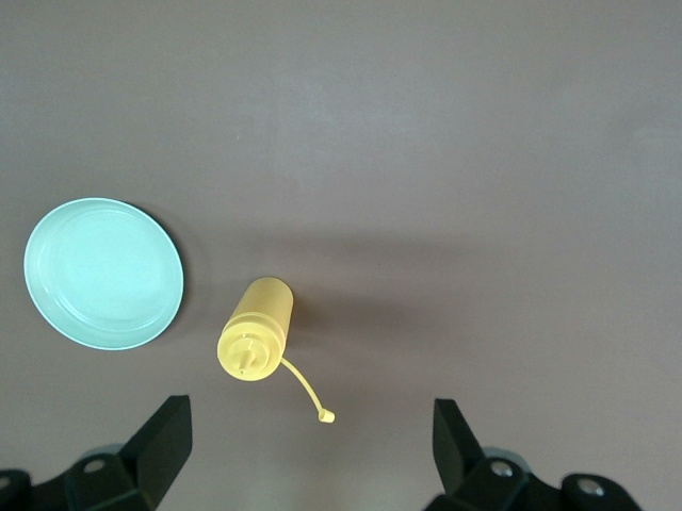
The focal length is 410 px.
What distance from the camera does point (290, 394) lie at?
0.583 metres

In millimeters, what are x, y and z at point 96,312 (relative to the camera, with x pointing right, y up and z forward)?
(-331, -74, 548)

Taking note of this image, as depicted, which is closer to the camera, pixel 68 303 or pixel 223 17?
pixel 223 17

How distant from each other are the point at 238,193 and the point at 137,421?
1.192ft

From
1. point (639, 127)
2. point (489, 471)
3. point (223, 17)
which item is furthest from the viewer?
point (639, 127)

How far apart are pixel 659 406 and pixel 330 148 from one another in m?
0.598

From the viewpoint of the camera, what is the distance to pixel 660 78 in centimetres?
50.0

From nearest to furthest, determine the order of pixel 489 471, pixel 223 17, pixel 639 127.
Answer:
pixel 489 471
pixel 223 17
pixel 639 127

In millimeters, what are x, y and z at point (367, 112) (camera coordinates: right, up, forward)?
(29, 178, 505)

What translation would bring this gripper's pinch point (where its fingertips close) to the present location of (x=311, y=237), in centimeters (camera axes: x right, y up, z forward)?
(-3.1, 8.5, 37.2)

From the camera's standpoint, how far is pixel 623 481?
0.623m

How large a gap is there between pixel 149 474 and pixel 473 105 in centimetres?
50.8

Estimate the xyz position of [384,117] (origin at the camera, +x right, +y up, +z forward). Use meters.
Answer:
(0.050, 0.172, 0.506)

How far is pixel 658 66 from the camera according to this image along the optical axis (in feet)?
1.632

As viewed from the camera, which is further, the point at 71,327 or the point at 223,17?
the point at 71,327

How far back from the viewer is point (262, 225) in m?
0.532

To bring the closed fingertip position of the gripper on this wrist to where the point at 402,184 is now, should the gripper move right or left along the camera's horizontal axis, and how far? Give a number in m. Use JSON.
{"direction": "right", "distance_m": 0.085}

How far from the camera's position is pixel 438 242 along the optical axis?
1.768 ft

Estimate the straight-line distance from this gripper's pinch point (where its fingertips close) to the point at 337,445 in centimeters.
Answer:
48.9

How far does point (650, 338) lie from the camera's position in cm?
57.3

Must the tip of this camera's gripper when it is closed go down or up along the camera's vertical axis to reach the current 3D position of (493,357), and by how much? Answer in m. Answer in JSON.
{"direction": "down", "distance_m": 0.080}

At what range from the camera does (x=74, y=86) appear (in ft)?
1.624

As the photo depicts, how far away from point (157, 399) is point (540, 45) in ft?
2.252

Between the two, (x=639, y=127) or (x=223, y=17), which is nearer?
(x=223, y=17)

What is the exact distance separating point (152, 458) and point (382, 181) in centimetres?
44.4

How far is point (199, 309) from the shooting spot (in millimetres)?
555

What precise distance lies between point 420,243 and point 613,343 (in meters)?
0.313
